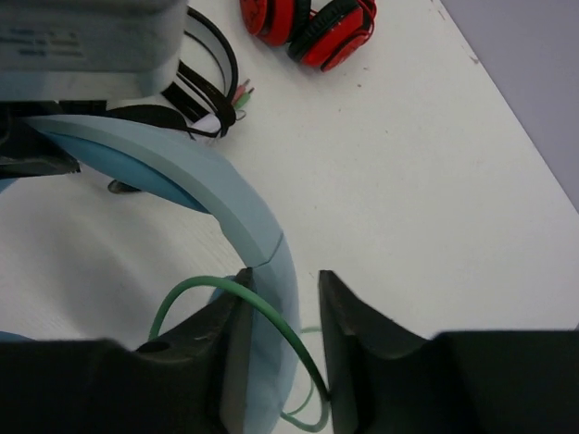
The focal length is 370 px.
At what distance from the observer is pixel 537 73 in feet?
1.668

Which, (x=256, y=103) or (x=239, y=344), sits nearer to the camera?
(x=239, y=344)

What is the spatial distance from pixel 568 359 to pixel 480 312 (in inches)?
22.15

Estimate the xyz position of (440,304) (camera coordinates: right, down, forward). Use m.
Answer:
(0.207, 0.121, 0.496)

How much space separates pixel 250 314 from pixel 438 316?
17.24 inches

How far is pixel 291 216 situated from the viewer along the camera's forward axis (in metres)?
0.429

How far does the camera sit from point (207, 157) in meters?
0.148

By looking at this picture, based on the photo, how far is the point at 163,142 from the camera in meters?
0.140

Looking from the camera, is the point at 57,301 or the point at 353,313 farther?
the point at 57,301

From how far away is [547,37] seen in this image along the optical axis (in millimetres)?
471

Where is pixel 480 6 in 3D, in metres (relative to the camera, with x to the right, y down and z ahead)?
(0.267, -0.295, 0.503)

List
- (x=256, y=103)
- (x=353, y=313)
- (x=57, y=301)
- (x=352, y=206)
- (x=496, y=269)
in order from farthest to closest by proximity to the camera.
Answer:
(x=496, y=269) > (x=352, y=206) > (x=256, y=103) > (x=57, y=301) > (x=353, y=313)

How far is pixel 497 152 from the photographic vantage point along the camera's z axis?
1.808 feet

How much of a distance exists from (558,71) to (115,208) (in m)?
0.587

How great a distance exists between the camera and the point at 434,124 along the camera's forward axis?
51.3 cm

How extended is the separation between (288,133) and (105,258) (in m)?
0.241

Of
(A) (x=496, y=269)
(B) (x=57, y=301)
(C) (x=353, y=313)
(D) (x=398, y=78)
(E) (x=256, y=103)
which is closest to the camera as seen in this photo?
(C) (x=353, y=313)

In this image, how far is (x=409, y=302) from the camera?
48.0cm

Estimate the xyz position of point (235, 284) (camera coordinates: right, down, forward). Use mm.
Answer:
(-18, 23, 122)

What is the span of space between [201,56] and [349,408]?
40.6cm

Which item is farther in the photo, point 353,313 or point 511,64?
point 511,64

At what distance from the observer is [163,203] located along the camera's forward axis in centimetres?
38.1

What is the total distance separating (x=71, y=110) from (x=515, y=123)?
1.983 feet
